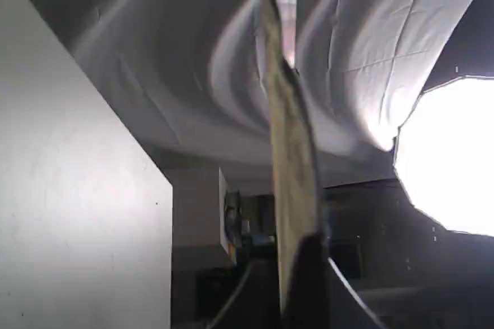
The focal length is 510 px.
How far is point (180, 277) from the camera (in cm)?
364.8
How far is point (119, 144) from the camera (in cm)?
66.1
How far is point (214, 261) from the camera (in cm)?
267.5
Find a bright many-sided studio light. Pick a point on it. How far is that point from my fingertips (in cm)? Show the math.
Where the fingertips would meet: at (288, 296), depth: about 12.2 cm
Bright many-sided studio light: at (466, 148), depth: about 273.7 cm
Ahead = object depth - fingertip depth = 273.7 - 12.2 = 261.5 cm
Right of the fingertips: about 99.0 cm
Down from the fingertips: about -16.2 cm
Straight-line distance = sqrt(ahead^2 + right^2 + down^2) = sqrt(261.5^2 + 99.0^2 + (-16.2)^2) = 280.1 cm
